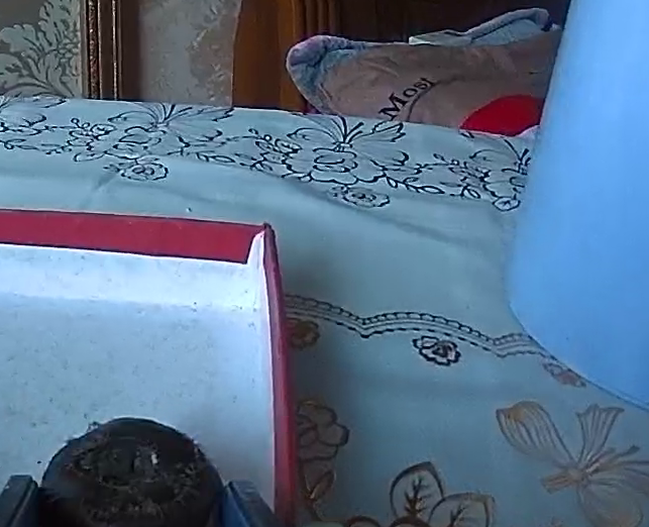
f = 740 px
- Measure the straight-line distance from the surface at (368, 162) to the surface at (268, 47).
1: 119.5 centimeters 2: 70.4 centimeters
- 2: 70.4 centimeters
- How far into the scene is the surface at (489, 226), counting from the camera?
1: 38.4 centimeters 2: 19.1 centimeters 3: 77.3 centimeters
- 1: 38.4 centimeters
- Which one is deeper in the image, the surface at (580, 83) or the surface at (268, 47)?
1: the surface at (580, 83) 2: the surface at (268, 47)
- 2: the surface at (268, 47)
